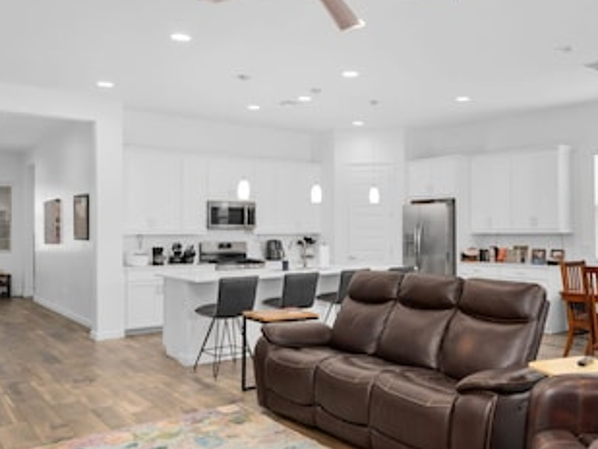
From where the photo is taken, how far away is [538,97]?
6.87 m

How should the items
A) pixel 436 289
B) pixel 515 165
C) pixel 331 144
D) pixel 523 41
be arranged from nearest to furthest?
pixel 436 289 < pixel 523 41 < pixel 515 165 < pixel 331 144

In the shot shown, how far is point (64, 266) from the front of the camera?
363 inches

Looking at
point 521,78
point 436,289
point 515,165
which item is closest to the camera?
point 436,289

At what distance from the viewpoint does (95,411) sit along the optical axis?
4572 millimetres

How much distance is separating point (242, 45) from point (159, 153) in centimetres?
340

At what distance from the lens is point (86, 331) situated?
7.97 m

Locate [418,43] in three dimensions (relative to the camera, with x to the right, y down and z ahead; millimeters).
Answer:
(1019, -1521, 5002)

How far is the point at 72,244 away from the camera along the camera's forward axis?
8.72 metres

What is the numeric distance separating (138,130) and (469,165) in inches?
178

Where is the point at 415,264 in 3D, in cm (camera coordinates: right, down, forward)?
(174, 58, 886)

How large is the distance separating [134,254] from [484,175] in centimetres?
473

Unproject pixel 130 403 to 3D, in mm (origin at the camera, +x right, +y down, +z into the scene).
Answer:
(-1207, 1316, 4730)

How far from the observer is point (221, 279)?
539cm

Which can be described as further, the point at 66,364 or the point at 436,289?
the point at 66,364

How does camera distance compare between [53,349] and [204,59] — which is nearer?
[204,59]

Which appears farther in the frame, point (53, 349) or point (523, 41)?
point (53, 349)

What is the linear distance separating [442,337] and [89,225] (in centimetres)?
534

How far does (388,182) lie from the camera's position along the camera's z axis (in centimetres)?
918

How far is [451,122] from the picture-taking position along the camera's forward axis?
341 inches

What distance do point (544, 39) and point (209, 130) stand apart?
17.5ft

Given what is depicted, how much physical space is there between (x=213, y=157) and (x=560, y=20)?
5.43 metres

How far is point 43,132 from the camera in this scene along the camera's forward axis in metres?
9.42
